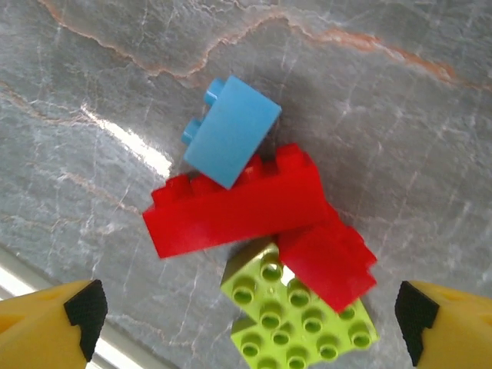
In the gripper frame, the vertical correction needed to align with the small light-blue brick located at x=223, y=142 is 4cm up.
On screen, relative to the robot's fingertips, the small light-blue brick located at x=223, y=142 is higher.
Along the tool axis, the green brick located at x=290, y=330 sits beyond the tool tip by 3cm.
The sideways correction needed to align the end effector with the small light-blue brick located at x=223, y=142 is 1cm to the left.
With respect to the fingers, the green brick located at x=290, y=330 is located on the right.
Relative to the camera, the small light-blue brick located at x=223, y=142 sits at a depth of 10cm.
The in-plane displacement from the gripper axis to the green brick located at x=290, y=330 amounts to 2cm to the right and 5cm down.
